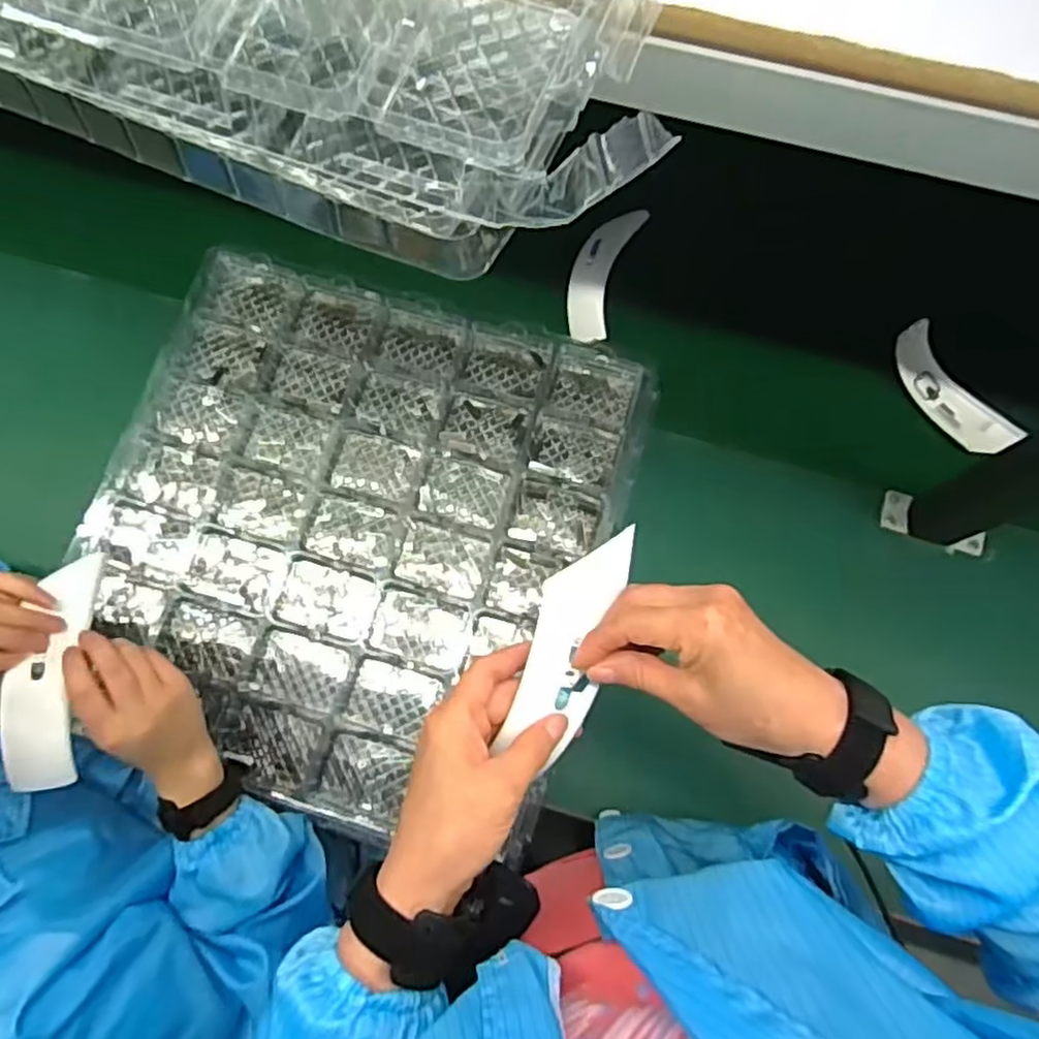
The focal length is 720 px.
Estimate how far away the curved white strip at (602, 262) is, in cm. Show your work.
Opposite edges: (631, 211), (584, 343)
Real size ~ 15.3 cm
Size in pixels = sqrt((631 - 584)**2 + (343 - 211)**2) = 140 px
Depth = focal length * real size / size in pixels = 720 * 15.3 / 140 = 78.7 cm
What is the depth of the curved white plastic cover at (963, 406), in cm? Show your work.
Opposite edges: (899, 334), (1003, 452)
Real size ~ 16.4 cm
Size in pixels = sqrt((1003 - 899)**2 + (452 - 334)**2) = 157 px
Depth = focal length * real size / size in pixels = 720 * 16.4 / 157 = 75.2 cm
